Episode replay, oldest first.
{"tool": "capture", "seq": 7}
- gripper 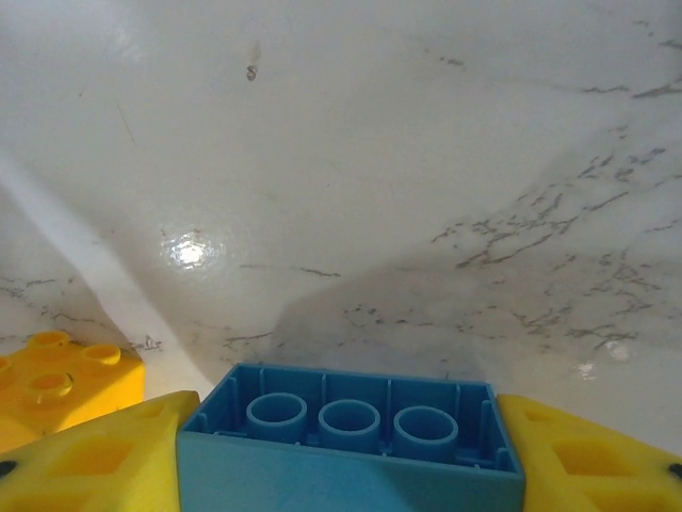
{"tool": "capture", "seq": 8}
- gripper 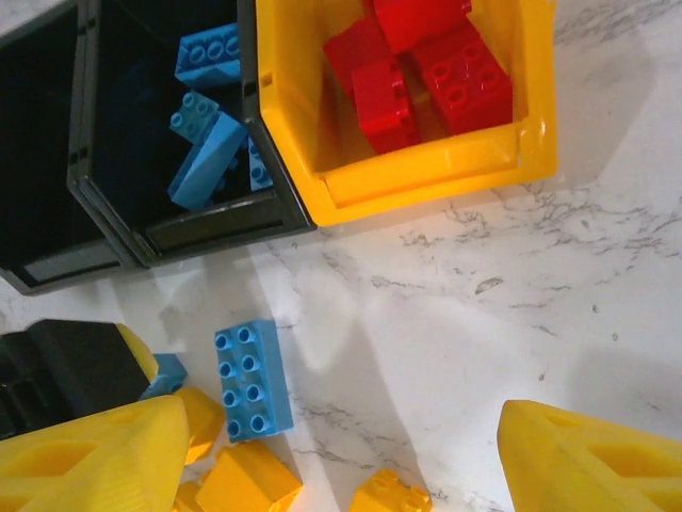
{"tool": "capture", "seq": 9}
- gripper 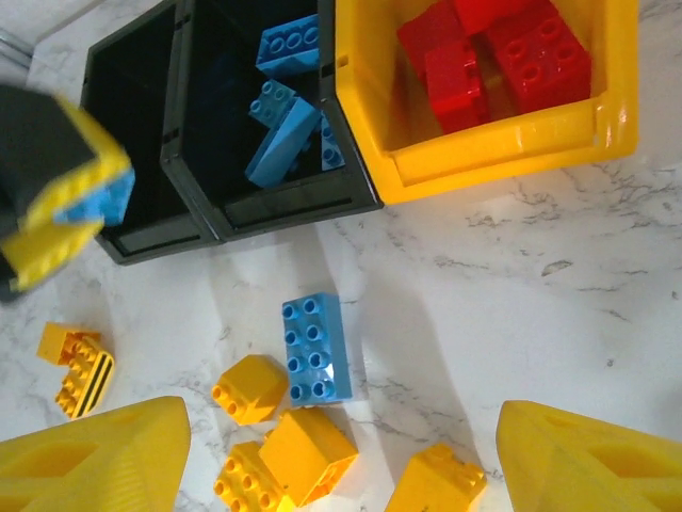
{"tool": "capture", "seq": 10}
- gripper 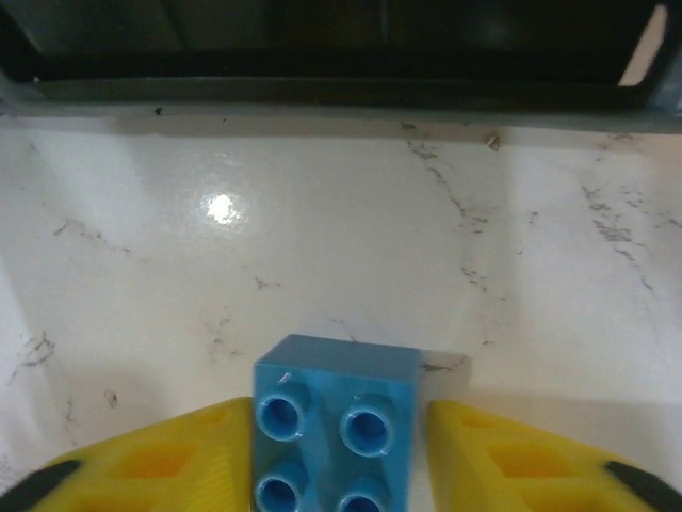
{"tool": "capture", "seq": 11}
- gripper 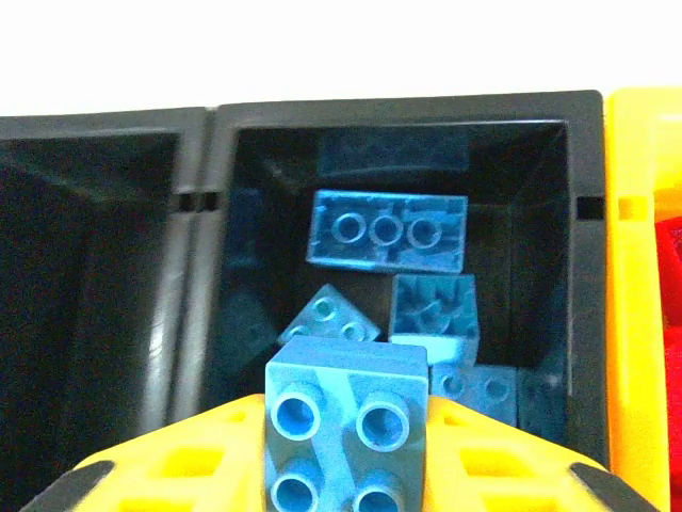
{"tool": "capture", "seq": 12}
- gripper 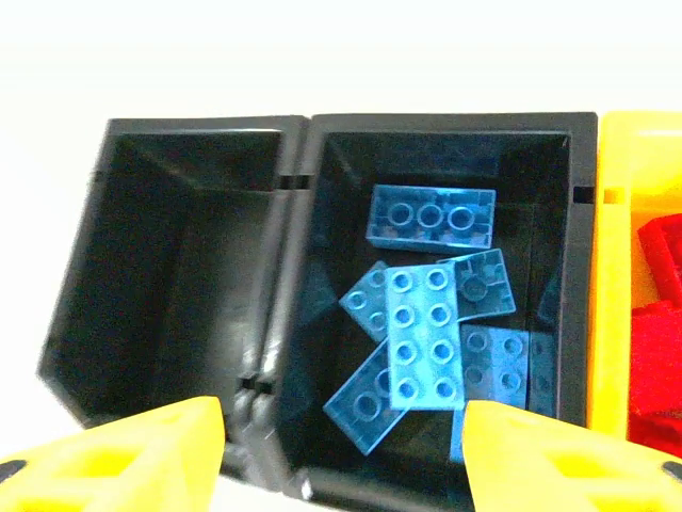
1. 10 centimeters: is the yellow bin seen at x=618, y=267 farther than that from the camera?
yep
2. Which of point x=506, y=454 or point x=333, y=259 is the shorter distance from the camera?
Point x=506, y=454 is closest.
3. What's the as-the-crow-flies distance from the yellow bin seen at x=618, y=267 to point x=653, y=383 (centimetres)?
6.2 centimeters
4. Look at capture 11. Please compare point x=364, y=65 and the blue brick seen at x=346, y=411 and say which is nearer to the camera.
The blue brick seen at x=346, y=411 is closer.
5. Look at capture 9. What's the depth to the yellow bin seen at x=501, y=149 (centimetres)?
Close to 19.4 centimeters.
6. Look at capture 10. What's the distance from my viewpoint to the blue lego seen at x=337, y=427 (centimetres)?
About 7.9 centimeters.
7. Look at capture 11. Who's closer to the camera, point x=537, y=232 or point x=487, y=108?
Pretty sure it's point x=487, y=108.
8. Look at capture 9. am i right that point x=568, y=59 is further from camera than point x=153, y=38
nope
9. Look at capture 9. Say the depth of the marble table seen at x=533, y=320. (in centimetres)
Roughly 21.0 centimeters.
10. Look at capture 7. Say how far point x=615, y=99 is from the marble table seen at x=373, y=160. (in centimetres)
4.9 centimeters or so.
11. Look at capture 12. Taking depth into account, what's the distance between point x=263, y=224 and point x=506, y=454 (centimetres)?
I'd say 22.7 centimeters.
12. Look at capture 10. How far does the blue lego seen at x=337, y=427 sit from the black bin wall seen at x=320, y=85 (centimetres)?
It comes to 5.9 centimeters.
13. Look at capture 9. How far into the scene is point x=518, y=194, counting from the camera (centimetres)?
Around 22.7 centimeters.
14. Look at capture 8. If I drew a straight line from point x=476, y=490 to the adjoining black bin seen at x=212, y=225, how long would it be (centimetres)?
The distance is about 19.5 centimeters.
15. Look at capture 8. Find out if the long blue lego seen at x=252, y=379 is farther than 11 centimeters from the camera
yep
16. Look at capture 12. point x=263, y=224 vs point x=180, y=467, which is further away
I think point x=263, y=224.
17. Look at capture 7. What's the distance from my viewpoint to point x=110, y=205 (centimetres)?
It's about 10.8 centimeters away.
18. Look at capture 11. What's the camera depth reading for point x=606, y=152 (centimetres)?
About 11.5 centimeters from the camera.
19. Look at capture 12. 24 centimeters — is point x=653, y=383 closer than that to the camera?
yep
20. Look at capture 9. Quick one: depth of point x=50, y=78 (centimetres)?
Point x=50, y=78 sits about 57.8 centimeters away.
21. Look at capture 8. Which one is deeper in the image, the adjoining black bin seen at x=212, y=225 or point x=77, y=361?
The adjoining black bin seen at x=212, y=225 is more distant.
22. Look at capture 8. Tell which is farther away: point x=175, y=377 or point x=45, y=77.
Point x=45, y=77 is farther.
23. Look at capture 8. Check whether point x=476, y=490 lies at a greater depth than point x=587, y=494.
yep
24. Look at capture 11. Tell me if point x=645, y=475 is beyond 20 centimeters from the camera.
nope
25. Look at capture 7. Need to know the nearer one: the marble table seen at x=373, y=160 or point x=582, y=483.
Point x=582, y=483.
